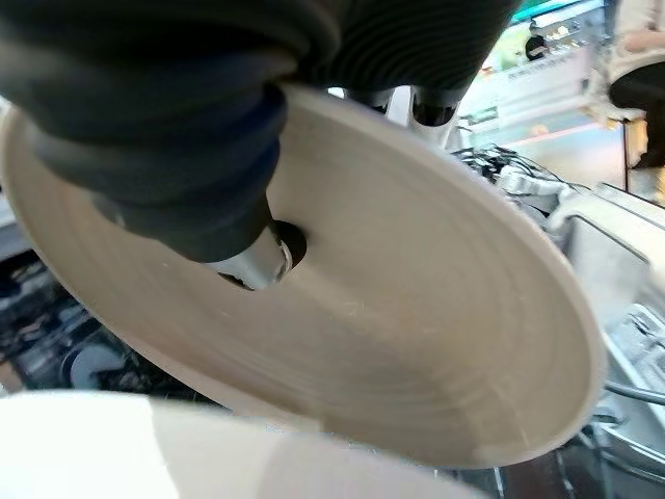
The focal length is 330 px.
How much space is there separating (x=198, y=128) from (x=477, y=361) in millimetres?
116

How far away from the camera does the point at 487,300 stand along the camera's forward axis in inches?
3.81

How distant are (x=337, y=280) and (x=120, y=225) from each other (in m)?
0.081

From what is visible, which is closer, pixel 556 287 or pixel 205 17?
pixel 205 17

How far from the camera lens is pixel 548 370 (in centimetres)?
9.6

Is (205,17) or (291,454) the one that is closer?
(205,17)

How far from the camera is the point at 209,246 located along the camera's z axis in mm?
71

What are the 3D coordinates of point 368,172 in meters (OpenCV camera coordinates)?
(0.012, -0.021, 0.075)

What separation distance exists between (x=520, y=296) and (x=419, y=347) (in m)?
0.056

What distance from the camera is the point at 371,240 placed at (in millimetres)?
100

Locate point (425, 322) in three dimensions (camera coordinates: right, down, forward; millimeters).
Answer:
(41, 22, 125)

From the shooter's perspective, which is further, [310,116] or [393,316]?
[393,316]

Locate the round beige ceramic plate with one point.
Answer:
[395, 312]

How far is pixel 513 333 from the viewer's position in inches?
3.88

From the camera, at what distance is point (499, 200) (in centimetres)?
7.0

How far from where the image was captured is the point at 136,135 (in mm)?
48

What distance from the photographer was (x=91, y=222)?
0.392 ft
